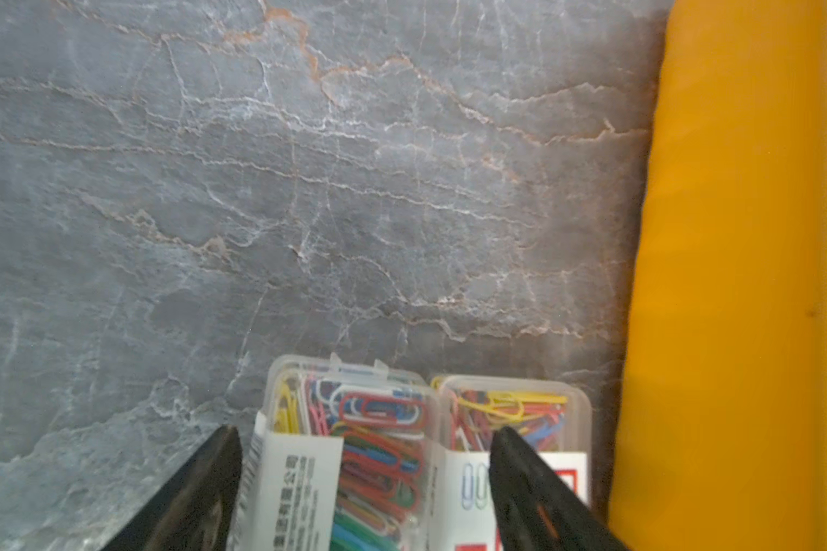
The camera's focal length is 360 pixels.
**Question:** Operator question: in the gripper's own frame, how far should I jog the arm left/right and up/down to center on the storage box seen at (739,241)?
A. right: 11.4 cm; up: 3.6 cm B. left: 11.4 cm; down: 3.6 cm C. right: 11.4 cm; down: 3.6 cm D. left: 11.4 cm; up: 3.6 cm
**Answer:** A

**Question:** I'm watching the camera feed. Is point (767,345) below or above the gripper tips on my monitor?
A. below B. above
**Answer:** B

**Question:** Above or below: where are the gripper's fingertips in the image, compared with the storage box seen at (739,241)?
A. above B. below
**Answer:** B

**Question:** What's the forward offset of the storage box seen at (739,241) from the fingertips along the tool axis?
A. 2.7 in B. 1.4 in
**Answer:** B

